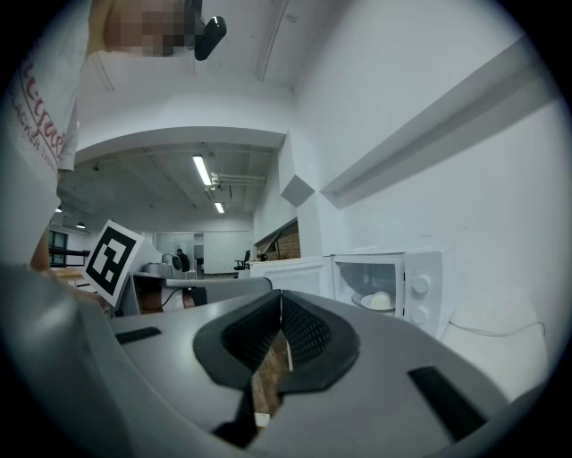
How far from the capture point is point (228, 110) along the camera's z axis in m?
1.068

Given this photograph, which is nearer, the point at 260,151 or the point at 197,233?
the point at 260,151

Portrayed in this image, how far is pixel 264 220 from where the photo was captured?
3502 millimetres

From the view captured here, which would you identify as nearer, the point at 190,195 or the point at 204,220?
the point at 190,195

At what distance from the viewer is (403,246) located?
21.49 inches

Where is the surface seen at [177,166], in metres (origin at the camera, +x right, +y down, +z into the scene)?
(-2.946, -1.595, 2.991)

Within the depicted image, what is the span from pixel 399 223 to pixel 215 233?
19.136 ft

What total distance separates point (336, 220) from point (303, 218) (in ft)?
1.078

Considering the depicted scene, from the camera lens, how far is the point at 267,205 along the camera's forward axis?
322.7 cm

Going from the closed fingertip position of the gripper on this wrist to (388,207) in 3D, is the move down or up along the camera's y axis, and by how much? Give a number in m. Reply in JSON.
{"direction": "up", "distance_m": 0.145}

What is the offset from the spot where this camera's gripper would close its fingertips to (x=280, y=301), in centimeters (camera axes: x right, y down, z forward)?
(0.4, 1.0, -0.5)

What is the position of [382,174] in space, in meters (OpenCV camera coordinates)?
(0.566, -0.286, 0.651)

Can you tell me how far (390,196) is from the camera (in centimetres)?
62.0

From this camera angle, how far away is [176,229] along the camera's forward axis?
15.546 feet

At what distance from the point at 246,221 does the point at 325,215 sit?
16.649 ft

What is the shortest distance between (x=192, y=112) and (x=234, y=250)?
5051mm

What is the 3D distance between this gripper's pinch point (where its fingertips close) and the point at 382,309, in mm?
489

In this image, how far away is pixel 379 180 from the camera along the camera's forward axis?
67.8 centimetres

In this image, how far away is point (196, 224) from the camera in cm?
505.0

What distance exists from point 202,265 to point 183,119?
540.8 centimetres

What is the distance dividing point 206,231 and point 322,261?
569.2 cm

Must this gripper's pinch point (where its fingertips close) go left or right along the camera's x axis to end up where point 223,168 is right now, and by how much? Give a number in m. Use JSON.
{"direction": "left", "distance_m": 1.594}

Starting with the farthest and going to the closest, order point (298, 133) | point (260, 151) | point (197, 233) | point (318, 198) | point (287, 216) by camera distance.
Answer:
point (197, 233) → point (260, 151) → point (287, 216) → point (298, 133) → point (318, 198)

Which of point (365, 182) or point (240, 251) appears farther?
point (240, 251)

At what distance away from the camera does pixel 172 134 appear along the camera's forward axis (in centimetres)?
92.9

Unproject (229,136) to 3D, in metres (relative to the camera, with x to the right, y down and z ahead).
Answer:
(-0.543, -0.870, 1.143)

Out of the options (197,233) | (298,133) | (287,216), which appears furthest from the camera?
(197,233)
